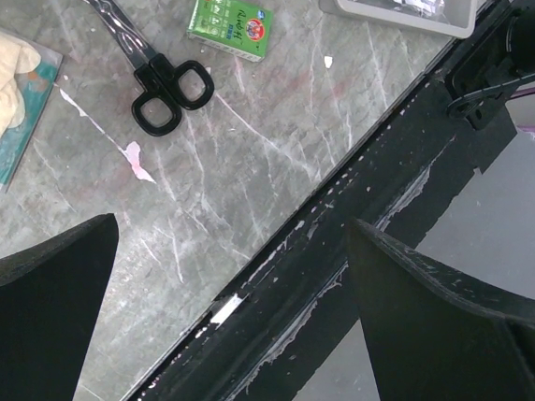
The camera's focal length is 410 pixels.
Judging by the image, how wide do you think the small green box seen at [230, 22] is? 36 mm.
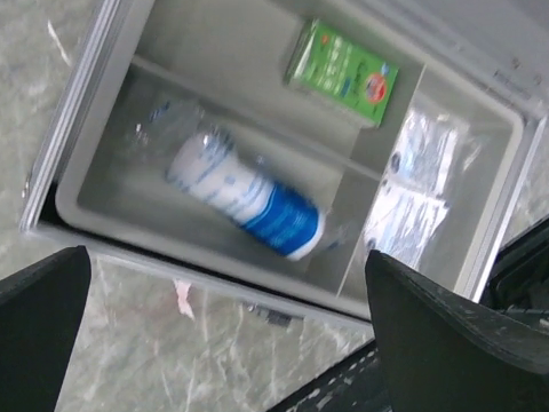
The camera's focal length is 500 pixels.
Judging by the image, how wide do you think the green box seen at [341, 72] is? 37 mm.
